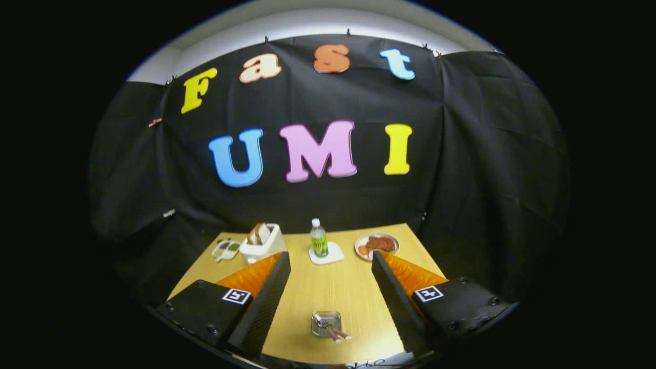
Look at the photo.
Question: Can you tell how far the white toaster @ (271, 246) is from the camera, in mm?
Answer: Approximately 591 millimeters.

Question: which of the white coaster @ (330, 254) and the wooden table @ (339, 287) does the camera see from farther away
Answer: My answer is the white coaster.

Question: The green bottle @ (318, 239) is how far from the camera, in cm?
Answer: Maybe 63.3 centimeters.

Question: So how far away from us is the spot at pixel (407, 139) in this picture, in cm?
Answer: 79.8 centimeters or so.

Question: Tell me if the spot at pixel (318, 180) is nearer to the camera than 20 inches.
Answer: no

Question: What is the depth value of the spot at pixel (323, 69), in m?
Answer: I'd say 0.632 meters.

